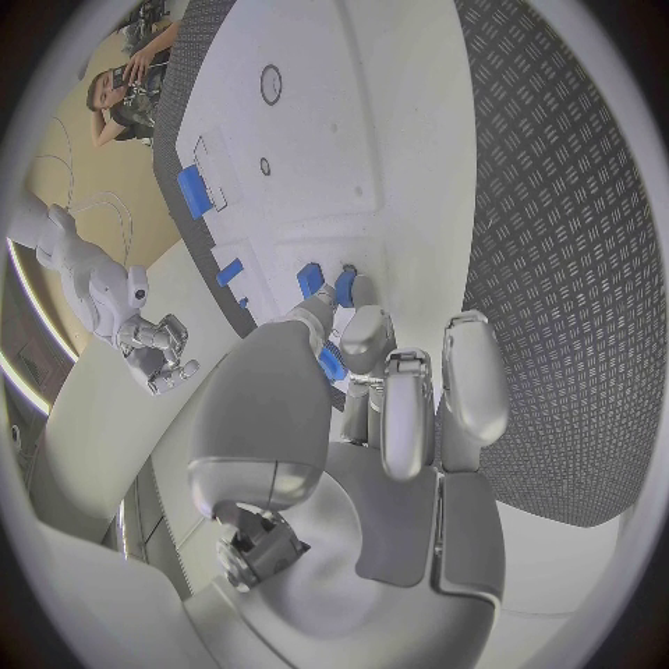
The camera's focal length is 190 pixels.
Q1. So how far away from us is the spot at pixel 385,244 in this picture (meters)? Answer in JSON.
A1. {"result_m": 0.109}

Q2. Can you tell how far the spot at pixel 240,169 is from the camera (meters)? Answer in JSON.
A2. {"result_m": 0.142}

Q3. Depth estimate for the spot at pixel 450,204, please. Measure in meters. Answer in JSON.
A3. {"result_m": 0.074}

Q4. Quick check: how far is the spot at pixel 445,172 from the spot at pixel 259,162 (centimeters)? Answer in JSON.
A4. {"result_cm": 13.6}

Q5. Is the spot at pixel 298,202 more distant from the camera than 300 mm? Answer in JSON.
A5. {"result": false}

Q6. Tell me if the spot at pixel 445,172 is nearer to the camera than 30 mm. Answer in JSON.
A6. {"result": false}

